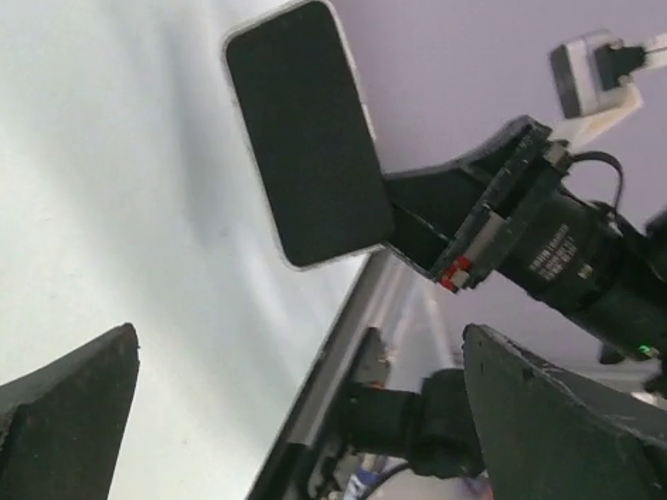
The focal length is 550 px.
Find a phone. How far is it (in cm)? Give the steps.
Position in the image: (289, 61)
Edges: (273, 15), (347, 254)
Span in pixels = sqrt((347 - 273)^2 + (254 - 15)^2) = 250 px
True span ≈ 14.2 cm
Distance from the camera = focal length * true span / span in pixels = 550 * 14.2 / 250 = 31.2 cm
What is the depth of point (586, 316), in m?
0.307
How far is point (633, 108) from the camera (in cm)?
28.1
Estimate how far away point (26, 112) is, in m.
0.264
